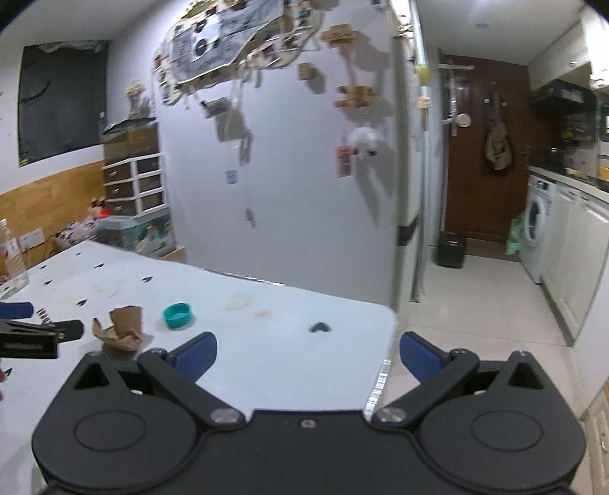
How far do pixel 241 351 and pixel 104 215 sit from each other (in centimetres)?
144.4

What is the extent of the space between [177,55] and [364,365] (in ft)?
4.759

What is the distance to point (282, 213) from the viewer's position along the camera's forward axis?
42.21 inches

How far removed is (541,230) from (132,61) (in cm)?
308.9

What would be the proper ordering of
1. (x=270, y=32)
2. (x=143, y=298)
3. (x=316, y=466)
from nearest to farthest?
(x=316, y=466) < (x=143, y=298) < (x=270, y=32)

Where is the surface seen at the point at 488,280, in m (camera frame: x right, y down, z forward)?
(1.411, 0.126, 1.943)

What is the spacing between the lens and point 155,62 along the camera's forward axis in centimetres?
102.6

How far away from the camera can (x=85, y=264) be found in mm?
676

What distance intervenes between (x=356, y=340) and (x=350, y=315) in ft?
0.200

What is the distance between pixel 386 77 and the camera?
0.718 meters

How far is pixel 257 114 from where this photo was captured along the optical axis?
95.0 centimetres

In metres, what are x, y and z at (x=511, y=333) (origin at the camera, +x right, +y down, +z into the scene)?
(1.198, 0.414, 1.354)

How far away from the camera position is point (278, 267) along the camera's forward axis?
1.189 m

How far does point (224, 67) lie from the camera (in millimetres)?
899

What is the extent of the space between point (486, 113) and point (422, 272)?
1.843m

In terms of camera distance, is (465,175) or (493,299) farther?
(465,175)

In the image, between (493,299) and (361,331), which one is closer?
(361,331)

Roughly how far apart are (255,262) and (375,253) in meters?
0.540

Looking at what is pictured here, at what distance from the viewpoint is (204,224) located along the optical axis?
1.293m

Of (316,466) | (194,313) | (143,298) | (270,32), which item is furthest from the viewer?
(270,32)

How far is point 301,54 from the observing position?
2.565 ft

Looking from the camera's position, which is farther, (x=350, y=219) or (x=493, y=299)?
(x=493, y=299)

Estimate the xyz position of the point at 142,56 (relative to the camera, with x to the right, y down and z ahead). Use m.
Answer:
(-0.941, -1.160, 1.046)
